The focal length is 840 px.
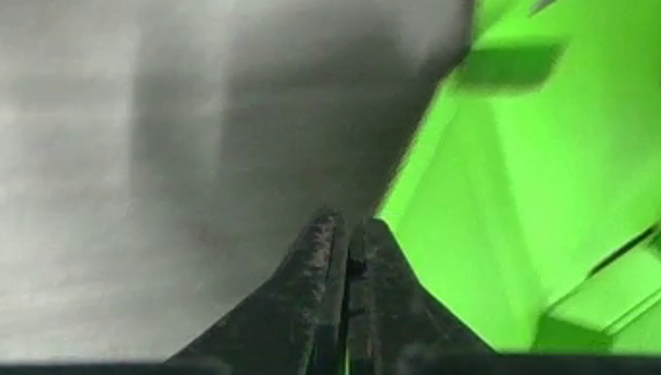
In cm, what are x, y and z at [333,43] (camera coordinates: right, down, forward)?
(0.1, -3.8, 21.9)

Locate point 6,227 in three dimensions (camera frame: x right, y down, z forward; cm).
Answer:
(-7.7, 0.9, 20.3)

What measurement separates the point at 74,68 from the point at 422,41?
0.095 m

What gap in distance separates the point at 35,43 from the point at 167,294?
0.082 metres

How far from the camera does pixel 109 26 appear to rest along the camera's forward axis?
18.9cm

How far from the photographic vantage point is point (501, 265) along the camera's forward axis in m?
0.279

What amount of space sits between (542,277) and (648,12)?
10.0 cm

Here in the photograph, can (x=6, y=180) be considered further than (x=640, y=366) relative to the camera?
Yes

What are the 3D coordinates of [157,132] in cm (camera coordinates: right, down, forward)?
(-4.3, -1.4, 20.9)

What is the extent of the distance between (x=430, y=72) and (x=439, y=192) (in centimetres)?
3.5

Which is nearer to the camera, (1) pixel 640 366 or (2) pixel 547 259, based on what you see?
(1) pixel 640 366

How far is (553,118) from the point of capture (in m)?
0.266

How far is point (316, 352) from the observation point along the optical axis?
0.275 feet

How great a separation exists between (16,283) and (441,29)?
0.131 m

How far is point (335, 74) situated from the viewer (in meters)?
0.224

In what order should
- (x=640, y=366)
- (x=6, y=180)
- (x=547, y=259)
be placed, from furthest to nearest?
(x=547, y=259), (x=6, y=180), (x=640, y=366)

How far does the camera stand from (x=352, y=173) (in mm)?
244

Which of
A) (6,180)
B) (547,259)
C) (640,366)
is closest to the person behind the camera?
(640,366)

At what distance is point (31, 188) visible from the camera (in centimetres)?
20.1

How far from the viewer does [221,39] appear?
0.204 metres

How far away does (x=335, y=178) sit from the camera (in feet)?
0.793

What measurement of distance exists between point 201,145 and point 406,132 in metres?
0.063
